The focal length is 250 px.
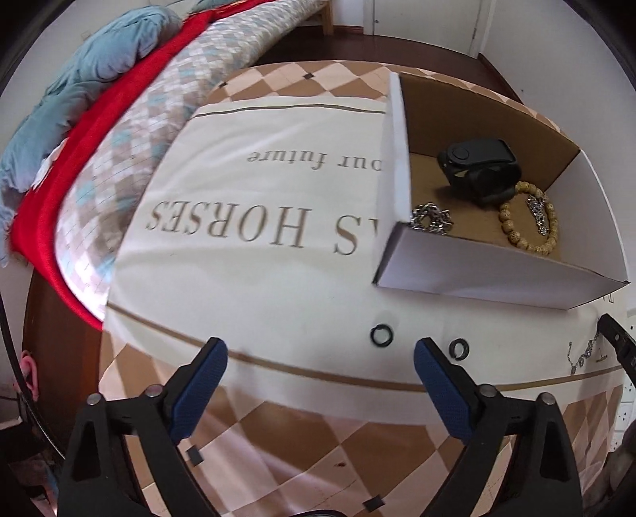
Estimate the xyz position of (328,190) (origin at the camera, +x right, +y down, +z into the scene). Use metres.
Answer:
(0.006, -0.056, 0.166)

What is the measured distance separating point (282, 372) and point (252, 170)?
14.9 centimetres

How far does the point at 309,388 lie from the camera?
125mm

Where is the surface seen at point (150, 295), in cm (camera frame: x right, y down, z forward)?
(-12.8, 1.9, 15.1)

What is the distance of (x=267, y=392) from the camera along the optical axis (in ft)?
0.41

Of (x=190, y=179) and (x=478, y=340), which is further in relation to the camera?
(x=190, y=179)

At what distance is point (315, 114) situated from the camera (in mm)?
196

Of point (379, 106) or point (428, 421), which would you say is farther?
point (379, 106)

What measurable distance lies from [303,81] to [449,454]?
0.37m

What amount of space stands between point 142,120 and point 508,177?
16.78 inches

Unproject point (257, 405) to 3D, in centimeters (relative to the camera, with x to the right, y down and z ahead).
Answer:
(-3.6, 7.9, 12.3)

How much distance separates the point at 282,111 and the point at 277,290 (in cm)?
18.0

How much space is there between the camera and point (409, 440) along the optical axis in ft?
0.36

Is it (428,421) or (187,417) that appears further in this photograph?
(428,421)

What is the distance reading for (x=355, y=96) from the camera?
0.20 metres

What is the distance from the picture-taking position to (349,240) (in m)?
0.15

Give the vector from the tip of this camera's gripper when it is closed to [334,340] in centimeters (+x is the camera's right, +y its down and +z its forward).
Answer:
(0.8, 0.4, 0.3)

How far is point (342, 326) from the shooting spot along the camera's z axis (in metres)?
0.14

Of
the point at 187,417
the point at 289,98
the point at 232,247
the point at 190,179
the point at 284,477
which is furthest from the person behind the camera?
the point at 289,98

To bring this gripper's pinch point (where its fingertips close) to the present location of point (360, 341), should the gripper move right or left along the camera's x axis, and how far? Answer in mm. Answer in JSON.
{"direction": "right", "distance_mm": 23}

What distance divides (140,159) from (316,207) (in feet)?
0.88

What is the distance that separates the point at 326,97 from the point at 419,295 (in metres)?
0.21

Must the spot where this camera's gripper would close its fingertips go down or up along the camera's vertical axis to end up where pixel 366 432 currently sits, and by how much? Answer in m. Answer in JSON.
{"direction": "down", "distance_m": 0.057}

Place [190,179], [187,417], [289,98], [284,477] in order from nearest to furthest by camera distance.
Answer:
[187,417] → [284,477] → [190,179] → [289,98]

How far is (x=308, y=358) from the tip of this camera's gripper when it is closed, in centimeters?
1.6

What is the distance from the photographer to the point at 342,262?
14.8 centimetres

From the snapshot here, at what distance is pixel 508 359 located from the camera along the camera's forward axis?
117 mm
